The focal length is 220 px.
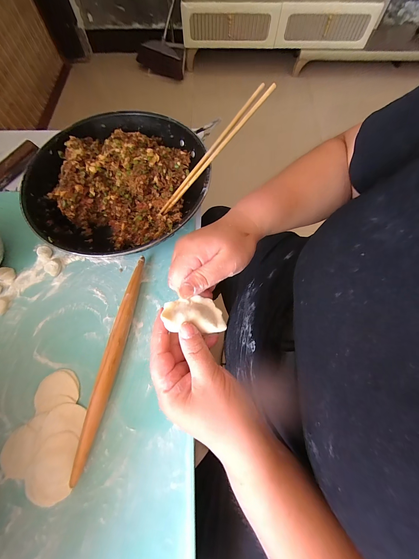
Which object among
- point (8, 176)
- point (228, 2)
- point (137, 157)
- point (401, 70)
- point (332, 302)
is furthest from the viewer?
point (401, 70)

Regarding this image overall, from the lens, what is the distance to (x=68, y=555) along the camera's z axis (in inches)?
10.57

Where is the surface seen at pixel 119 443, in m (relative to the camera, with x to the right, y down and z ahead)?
(-0.127, 0.231, 0.309)

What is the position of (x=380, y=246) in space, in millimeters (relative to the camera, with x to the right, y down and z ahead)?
(120, -23, 156)

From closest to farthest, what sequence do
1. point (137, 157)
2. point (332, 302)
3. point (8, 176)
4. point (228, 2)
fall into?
1. point (332, 302)
2. point (137, 157)
3. point (8, 176)
4. point (228, 2)

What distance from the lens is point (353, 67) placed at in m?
1.56

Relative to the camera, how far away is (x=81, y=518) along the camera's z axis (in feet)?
0.92

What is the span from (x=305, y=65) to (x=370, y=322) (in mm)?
2157

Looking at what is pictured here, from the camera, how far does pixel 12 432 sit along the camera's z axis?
31.1 centimetres

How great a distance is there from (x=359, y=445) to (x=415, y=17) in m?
2.61

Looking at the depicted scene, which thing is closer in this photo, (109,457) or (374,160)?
(374,160)

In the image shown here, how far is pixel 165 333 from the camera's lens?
0.20 m

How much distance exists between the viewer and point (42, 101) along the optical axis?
1.41 m

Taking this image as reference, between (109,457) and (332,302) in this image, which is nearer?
(332,302)

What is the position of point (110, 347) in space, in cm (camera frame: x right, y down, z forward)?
(-14.8, 10.2, 32.8)

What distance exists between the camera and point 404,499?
0.12 meters

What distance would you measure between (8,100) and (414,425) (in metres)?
1.95

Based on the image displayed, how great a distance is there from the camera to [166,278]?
0.40m

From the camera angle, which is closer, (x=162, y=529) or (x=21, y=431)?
(x=162, y=529)

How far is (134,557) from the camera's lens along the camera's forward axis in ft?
0.87

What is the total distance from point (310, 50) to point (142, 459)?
2238mm

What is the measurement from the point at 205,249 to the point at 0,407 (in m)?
0.40

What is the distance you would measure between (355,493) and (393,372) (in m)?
0.08
